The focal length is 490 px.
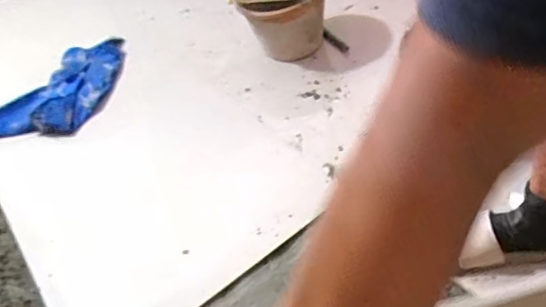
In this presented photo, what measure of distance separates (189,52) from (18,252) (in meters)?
0.77

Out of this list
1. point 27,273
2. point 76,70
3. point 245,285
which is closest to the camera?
point 245,285

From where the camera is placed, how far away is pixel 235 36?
5.434 feet

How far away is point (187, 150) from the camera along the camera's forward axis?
1276 mm

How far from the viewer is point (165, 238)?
43.03 inches

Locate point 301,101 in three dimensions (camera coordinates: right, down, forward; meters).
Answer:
(0.082, -0.147, 1.368)

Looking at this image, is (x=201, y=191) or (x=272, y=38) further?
(x=272, y=38)

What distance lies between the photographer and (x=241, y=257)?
1.05 m

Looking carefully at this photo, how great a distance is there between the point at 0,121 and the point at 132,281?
743mm

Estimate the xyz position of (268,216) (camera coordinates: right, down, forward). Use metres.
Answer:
(-0.006, 0.136, 1.100)

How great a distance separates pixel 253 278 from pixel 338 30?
94.2cm

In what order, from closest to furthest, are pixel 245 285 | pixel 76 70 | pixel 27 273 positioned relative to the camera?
1. pixel 245 285
2. pixel 27 273
3. pixel 76 70

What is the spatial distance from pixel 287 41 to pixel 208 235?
2.079 ft

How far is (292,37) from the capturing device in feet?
4.71

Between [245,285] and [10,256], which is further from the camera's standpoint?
[10,256]

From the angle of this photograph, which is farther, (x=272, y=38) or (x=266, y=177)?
(x=272, y=38)

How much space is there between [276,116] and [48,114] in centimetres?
64.0

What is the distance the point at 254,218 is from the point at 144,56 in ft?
2.60

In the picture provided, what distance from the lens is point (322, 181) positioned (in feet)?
3.76

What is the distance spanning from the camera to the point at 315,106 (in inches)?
53.07

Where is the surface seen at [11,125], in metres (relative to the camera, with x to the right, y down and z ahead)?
(-0.709, -0.083, 1.459)

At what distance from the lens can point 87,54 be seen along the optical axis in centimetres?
166.7

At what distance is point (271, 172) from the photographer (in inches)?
46.91
